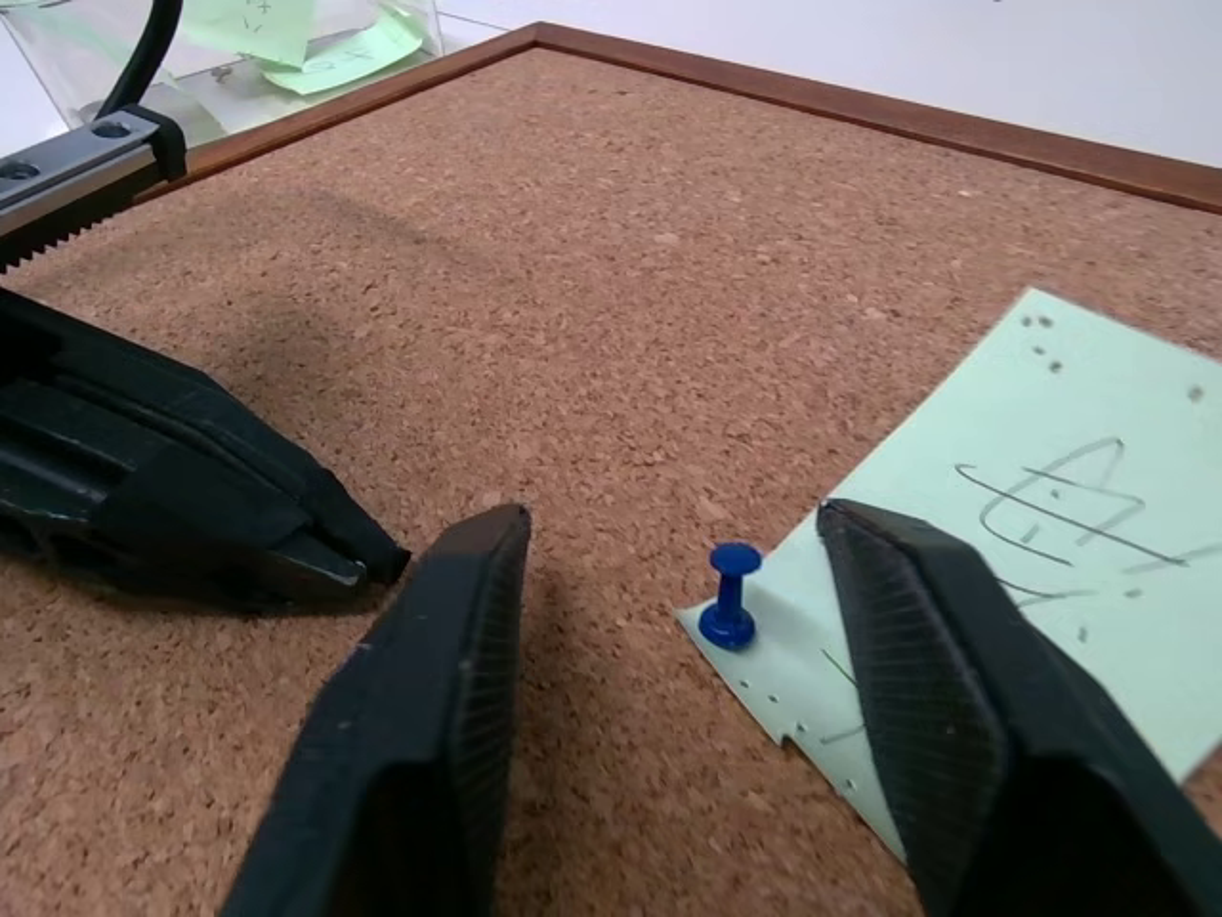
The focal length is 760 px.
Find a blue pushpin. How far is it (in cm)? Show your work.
Location: (730, 595)
Endpoints: (725, 648), (735, 543)
Size in pixels = sqrt((735 - 725)^2 + (648 - 543)^2) = 105 px
Real size: about 1.4 cm
Distance = focal length * real size / size in pixels = 760 * 1.4 / 105 = 10.1 cm
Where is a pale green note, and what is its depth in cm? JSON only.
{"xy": [1041, 499], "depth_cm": 11.3}
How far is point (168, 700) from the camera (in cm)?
10.3
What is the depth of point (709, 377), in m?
0.140
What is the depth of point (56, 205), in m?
0.124
